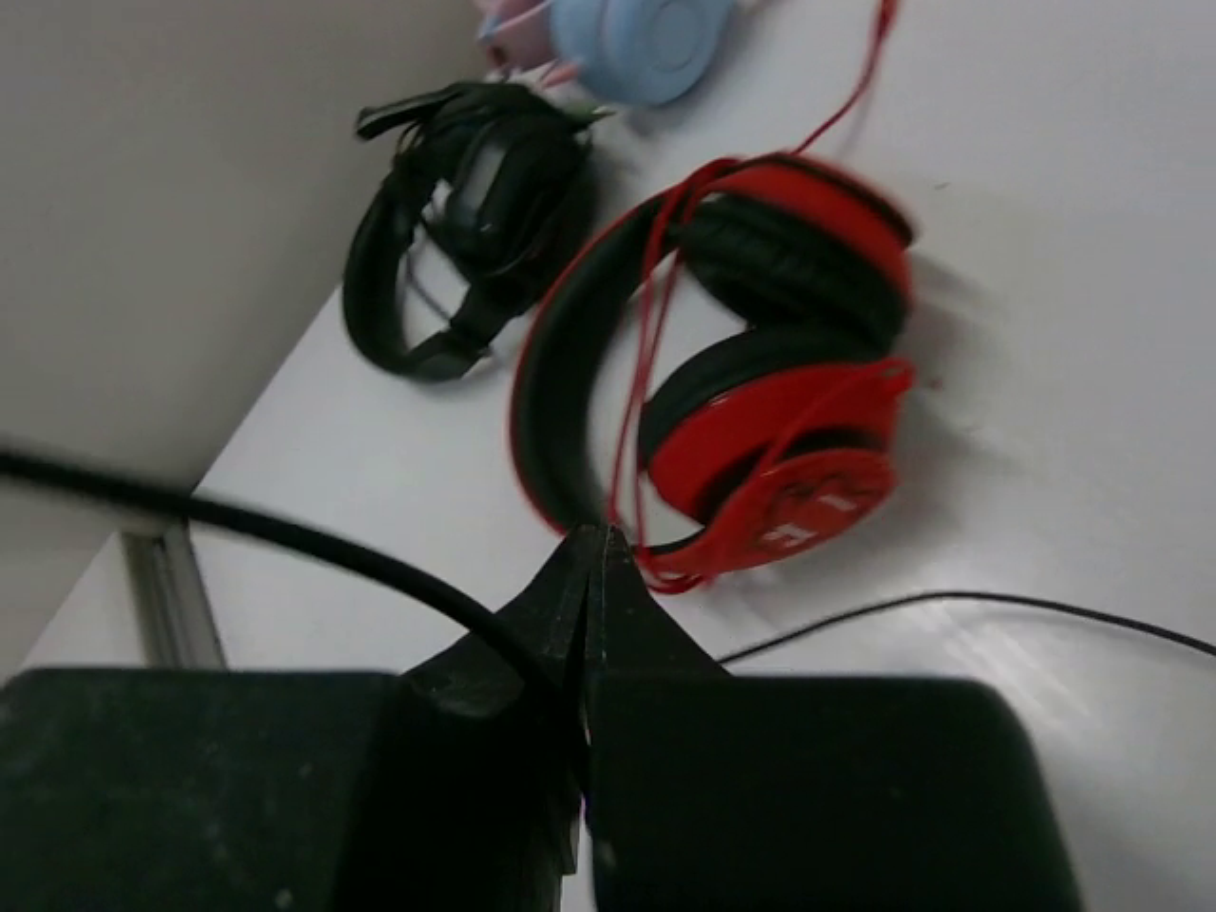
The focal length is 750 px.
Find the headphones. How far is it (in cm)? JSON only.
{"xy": [508, 152], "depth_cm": 36.0}
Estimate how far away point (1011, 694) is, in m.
0.229
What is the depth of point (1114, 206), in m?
0.257
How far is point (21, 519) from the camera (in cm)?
58.0
